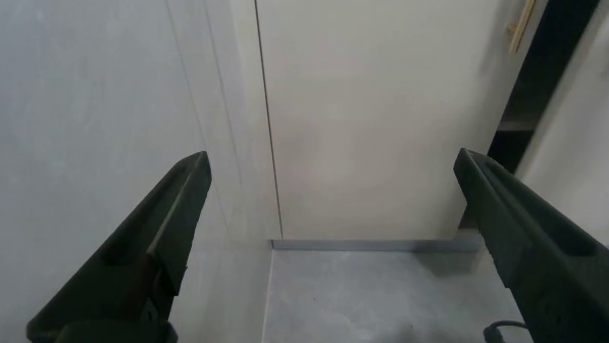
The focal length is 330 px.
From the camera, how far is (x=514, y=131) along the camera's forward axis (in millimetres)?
568

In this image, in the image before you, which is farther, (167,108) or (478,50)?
(478,50)

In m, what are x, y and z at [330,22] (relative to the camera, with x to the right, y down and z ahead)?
(0.036, -0.208, 0.465)

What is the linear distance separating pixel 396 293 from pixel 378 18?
60.4cm

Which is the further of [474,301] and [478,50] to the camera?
[474,301]

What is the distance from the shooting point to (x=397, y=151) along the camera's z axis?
0.596m

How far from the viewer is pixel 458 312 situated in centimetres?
73.8

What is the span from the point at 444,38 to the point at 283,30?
0.757 feet

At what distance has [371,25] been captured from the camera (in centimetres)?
46.2

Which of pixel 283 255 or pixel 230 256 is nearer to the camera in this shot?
pixel 230 256

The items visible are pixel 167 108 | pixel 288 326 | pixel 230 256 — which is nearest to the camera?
pixel 167 108

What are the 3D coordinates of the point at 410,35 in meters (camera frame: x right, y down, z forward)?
(0.151, -0.194, 0.468)

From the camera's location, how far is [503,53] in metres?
0.476

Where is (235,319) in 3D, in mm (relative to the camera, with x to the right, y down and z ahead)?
(-103, 219, 487)

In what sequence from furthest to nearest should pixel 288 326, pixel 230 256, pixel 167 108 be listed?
pixel 288 326 > pixel 230 256 > pixel 167 108

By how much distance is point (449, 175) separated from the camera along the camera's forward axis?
2.069 ft

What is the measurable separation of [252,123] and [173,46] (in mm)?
294

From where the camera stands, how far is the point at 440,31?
0.461 meters

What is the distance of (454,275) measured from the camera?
0.807m

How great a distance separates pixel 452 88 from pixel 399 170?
0.178 meters

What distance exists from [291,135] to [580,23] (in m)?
0.450

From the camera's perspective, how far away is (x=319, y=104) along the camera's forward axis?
21.52 inches

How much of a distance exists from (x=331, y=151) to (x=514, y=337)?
575 mm
